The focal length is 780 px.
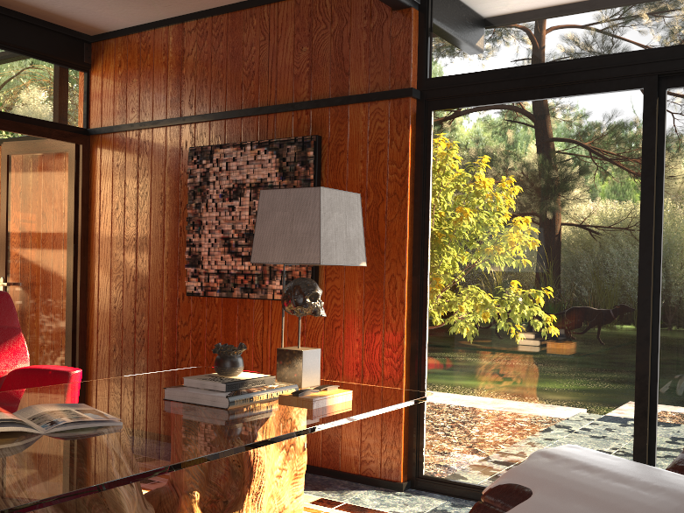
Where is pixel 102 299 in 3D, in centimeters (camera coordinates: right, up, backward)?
(-156, -28, -500)

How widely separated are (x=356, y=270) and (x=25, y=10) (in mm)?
2561

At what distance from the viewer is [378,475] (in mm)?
3858

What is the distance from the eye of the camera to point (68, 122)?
197 inches

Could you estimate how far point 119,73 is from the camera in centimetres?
496

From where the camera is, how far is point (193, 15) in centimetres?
460

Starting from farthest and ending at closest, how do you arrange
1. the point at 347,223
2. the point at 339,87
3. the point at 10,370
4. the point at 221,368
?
the point at 339,87 > the point at 10,370 > the point at 347,223 > the point at 221,368

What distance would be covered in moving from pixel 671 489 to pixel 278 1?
3269 millimetres

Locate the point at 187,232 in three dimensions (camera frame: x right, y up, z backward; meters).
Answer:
(-0.90, 0.14, -4.53)

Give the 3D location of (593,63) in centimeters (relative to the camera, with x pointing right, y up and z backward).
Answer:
(109, 83, -342)

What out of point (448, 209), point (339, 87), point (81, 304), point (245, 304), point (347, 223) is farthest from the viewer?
point (81, 304)

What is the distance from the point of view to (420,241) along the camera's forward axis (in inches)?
151

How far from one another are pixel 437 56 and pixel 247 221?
4.36 ft

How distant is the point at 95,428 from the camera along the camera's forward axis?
6.69ft

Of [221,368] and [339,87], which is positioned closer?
[221,368]

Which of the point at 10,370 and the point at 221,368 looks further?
the point at 10,370

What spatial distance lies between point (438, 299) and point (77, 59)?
9.52ft

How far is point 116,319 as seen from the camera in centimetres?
492

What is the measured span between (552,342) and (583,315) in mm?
187

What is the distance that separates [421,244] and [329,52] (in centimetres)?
113

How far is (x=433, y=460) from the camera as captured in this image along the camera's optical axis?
12.4 feet

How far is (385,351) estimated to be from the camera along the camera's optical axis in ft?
12.7
